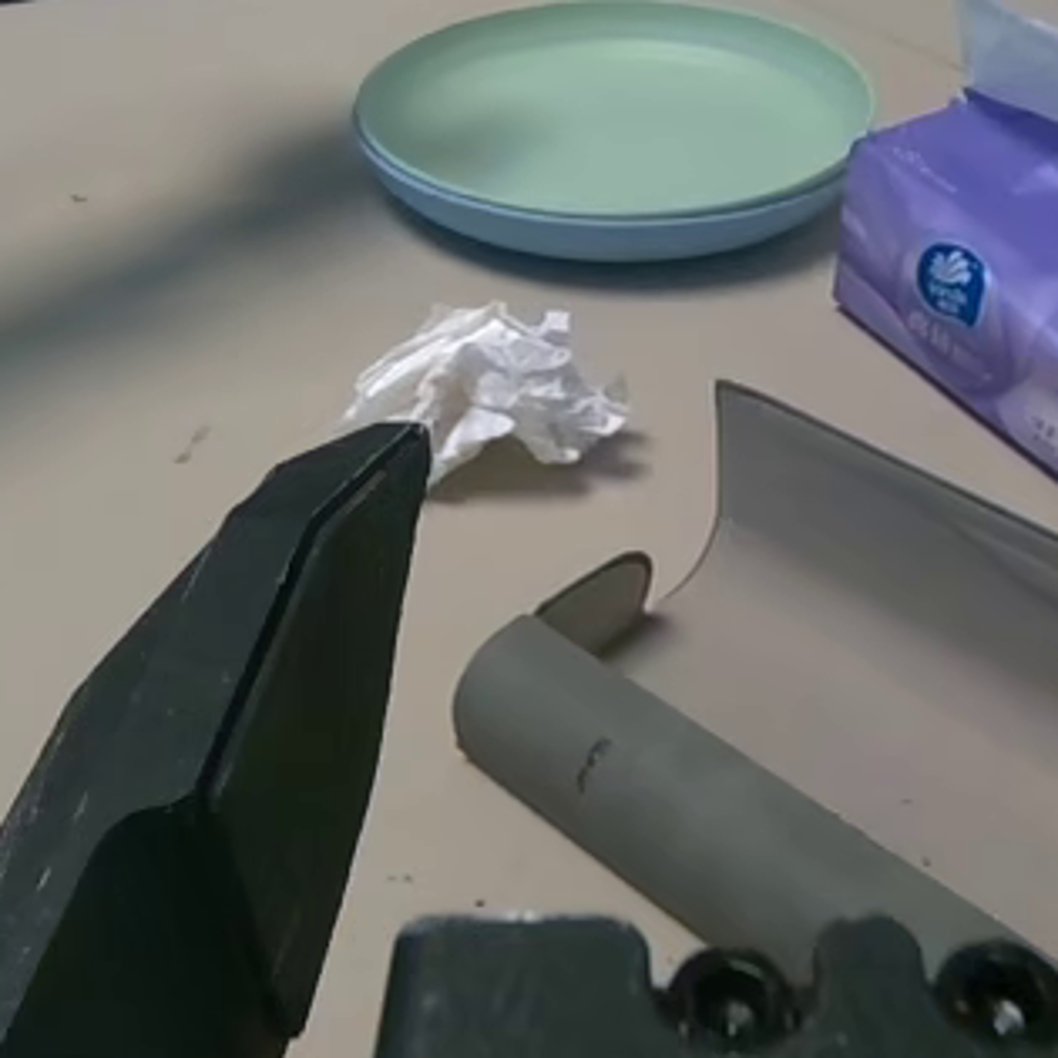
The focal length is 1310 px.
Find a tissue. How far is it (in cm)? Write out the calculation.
Position in the image: (485, 374)
Edge pixels: (351, 407), (581, 373)
Apparent size = √((581 - 351)² + (407 - 373)²) = 232 px
Real size ≈ 5.7 cm
Depth = focal length × real size / apparent size = 1310 × 5.7 / 232 = 32.2 cm
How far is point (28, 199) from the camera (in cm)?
45.3
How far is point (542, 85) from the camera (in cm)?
53.5
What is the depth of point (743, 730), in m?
0.263
